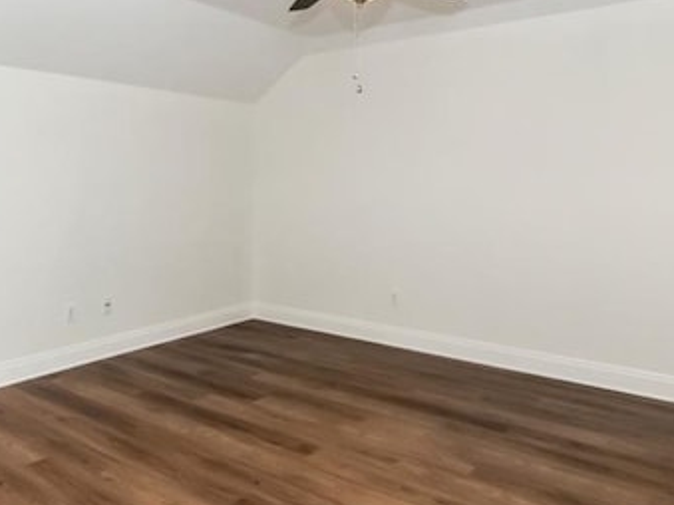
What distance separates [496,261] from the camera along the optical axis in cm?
463

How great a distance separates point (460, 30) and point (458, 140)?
0.80m

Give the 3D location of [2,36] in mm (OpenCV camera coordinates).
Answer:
(-1986, -1282, 3297)

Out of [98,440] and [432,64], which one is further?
[432,64]

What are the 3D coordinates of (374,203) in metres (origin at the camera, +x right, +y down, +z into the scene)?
(0.29, -0.41, 5.12)

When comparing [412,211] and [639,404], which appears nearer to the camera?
[639,404]

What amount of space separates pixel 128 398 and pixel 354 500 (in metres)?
1.64

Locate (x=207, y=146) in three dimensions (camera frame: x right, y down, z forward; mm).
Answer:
(-1154, -947, 5267)

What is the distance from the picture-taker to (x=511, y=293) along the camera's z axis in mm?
4590

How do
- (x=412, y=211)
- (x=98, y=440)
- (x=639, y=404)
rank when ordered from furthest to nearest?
(x=412, y=211) → (x=639, y=404) → (x=98, y=440)

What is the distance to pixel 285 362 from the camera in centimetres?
455

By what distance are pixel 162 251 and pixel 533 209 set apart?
283 centimetres

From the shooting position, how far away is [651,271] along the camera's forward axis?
163 inches

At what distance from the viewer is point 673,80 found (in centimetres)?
395

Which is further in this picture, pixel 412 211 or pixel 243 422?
pixel 412 211

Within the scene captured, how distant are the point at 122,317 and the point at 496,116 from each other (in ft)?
10.3

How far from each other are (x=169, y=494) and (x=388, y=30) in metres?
3.60

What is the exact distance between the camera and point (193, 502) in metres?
2.57

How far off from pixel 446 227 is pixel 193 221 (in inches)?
82.1

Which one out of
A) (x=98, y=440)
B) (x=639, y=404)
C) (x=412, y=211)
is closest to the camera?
(x=98, y=440)

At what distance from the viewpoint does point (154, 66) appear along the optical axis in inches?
172

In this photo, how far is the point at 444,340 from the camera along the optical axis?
4881 mm

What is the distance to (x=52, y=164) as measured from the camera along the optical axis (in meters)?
3.93
